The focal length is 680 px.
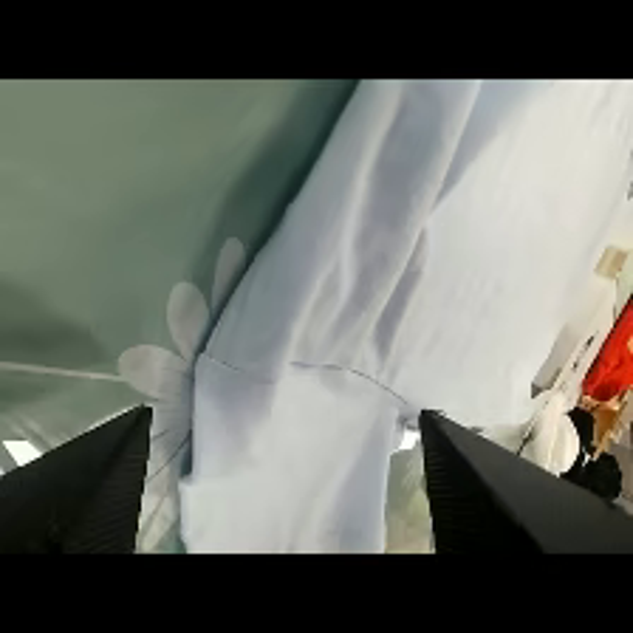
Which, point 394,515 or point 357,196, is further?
point 394,515

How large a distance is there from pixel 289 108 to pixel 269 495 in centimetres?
17.0

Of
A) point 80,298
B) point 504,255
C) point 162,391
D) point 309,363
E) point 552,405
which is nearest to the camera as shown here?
point 80,298

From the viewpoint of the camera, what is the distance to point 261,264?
0.209 metres

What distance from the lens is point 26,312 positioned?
0.145m

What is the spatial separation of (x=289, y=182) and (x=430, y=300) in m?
0.165

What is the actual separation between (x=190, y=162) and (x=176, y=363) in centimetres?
6.0

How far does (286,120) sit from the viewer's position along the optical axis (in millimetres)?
188

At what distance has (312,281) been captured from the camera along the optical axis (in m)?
0.239

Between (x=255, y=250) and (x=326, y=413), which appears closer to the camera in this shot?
(x=255, y=250)

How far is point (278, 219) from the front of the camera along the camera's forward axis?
206mm

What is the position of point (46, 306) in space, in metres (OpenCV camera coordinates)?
(-0.055, -0.005, 0.149)

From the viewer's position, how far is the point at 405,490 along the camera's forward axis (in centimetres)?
48.5

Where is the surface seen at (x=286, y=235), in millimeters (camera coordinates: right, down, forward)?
(-3, -29, 213)

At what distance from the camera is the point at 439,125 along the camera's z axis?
244 mm

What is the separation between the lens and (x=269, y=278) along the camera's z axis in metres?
0.217

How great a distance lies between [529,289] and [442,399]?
4.89 inches

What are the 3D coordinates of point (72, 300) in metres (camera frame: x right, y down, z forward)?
(-0.051, -0.006, 0.154)

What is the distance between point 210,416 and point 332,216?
78 mm

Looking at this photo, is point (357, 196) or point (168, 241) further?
point (357, 196)

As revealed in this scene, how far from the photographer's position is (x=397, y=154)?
246 mm

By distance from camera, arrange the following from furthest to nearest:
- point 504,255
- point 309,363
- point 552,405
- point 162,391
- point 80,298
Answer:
point 552,405, point 504,255, point 309,363, point 162,391, point 80,298

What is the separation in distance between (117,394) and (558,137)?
0.318 meters
